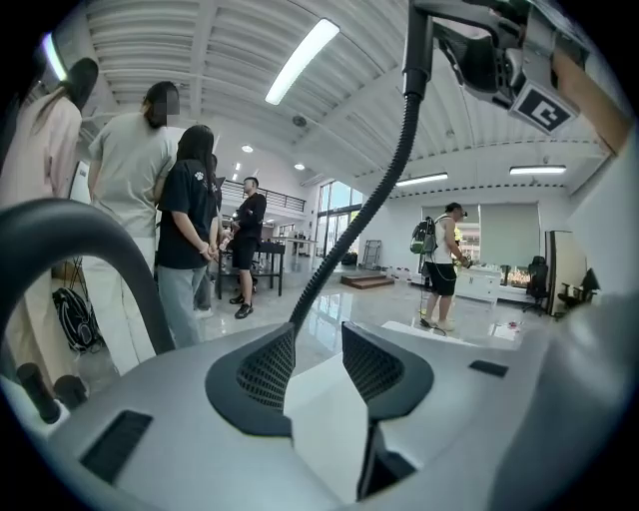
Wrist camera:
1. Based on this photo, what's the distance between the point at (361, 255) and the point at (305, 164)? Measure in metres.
approximately 3.644 metres
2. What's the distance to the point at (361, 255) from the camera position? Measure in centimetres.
approximately 531.0 centimetres
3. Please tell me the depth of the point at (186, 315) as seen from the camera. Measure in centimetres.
approximately 62.6 centimetres
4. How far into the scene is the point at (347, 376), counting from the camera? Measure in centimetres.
approximately 27.4 centimetres
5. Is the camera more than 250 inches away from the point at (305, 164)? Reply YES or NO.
NO
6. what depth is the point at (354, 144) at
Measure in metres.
approximately 2.356 metres
